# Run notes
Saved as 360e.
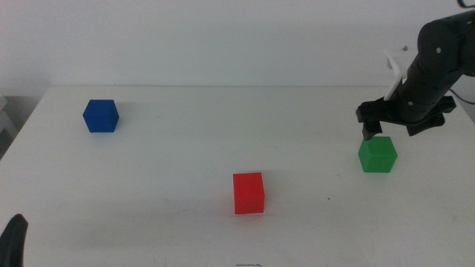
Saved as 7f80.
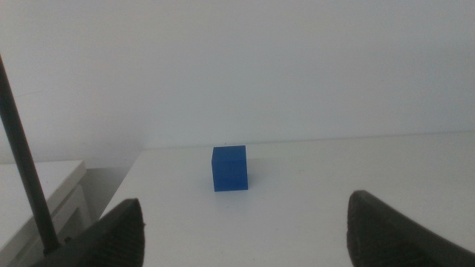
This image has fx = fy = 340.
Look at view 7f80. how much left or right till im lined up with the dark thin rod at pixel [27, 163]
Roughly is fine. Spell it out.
ten inches to the left
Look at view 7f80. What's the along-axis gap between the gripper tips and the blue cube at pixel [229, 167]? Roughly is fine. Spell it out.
thirteen inches
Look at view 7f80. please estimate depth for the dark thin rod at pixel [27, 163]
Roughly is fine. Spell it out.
sixteen inches
